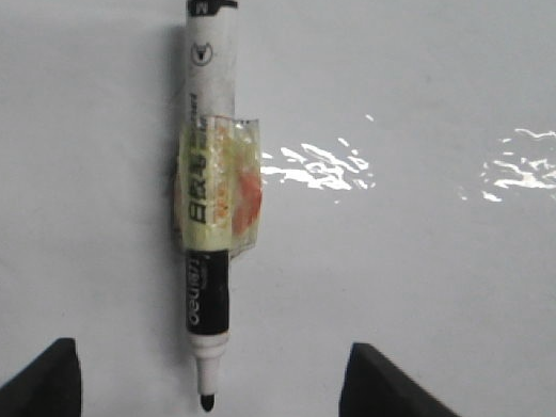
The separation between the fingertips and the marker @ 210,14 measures 4 inches.
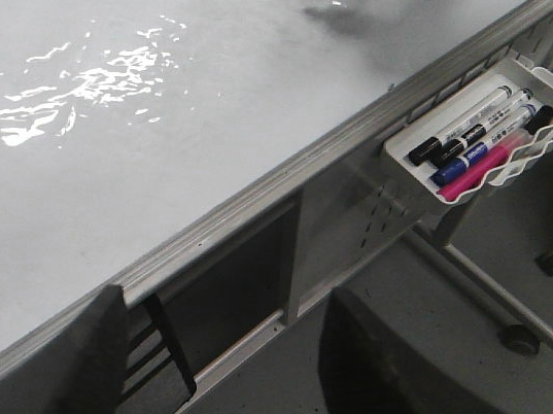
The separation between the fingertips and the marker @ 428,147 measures 17 inches.
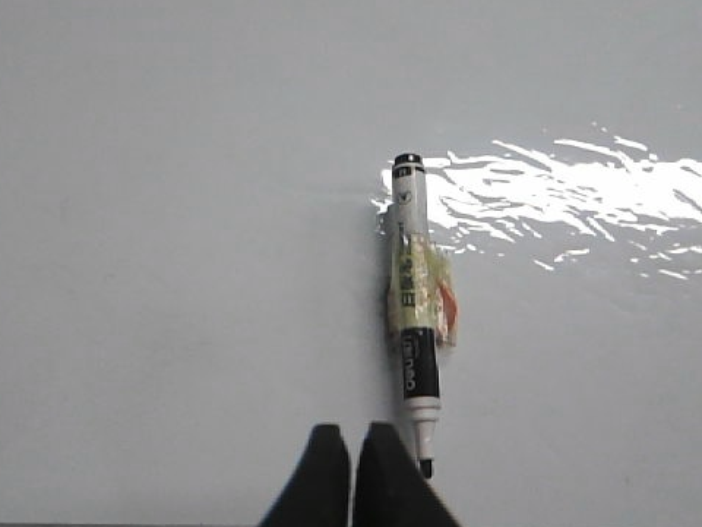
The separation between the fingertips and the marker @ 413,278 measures 7 inches.
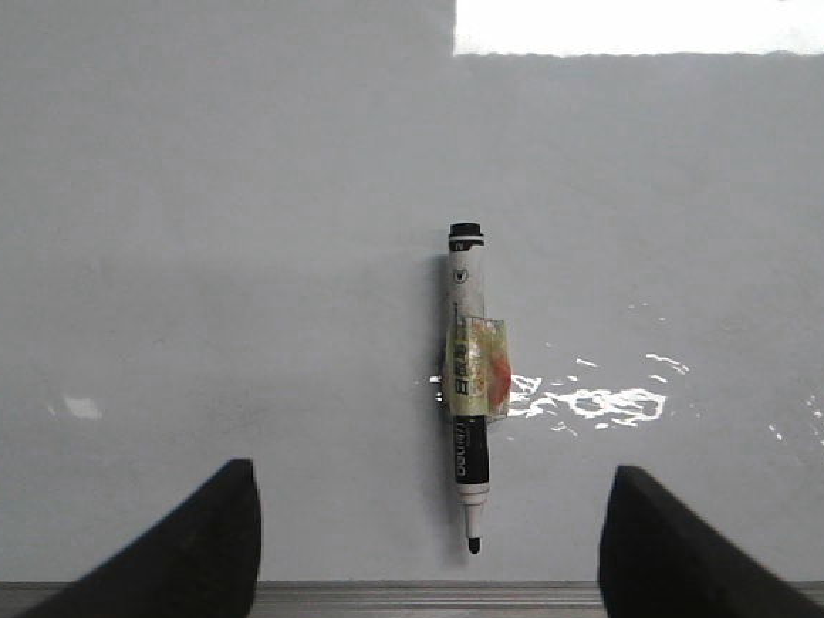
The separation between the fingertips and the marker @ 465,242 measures 7 inches.
